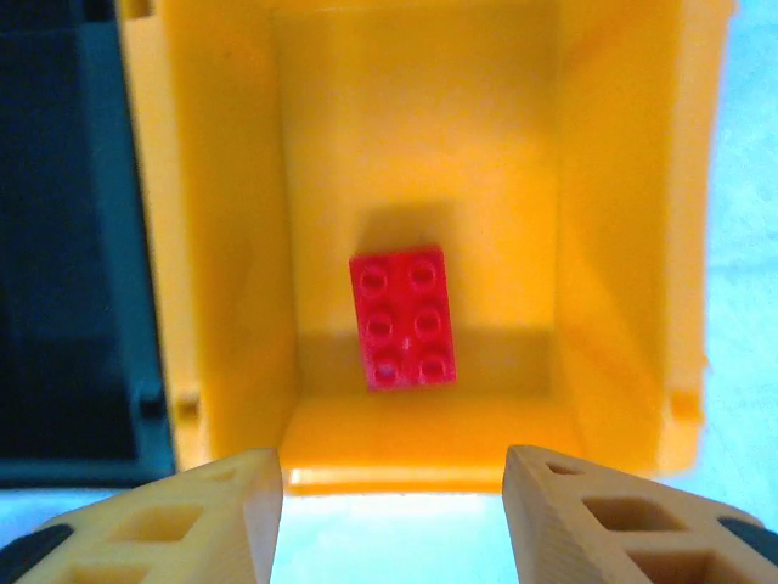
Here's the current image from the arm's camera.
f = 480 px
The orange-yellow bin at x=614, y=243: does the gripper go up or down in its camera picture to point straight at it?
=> up
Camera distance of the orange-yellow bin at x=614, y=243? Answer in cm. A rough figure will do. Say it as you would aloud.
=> thirteen centimetres
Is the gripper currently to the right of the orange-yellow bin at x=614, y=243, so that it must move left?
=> no
